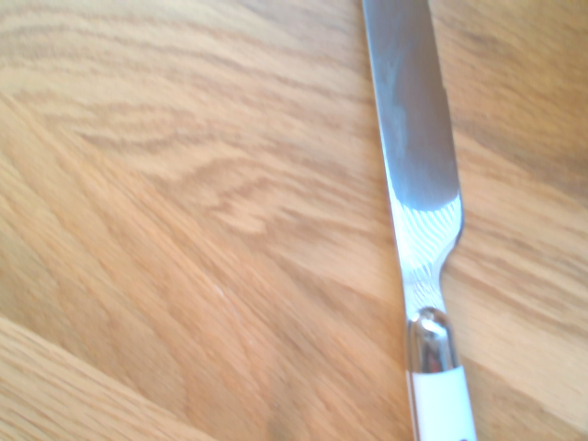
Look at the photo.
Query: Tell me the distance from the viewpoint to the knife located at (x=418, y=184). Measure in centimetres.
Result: 14.2 centimetres
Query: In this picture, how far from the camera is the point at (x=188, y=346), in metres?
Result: 0.148 metres
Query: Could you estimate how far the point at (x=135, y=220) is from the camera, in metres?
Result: 0.147 metres
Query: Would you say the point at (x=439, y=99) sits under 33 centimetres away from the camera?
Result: yes
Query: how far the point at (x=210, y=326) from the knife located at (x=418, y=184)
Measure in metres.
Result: 0.066 metres
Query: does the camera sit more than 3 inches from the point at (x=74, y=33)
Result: yes
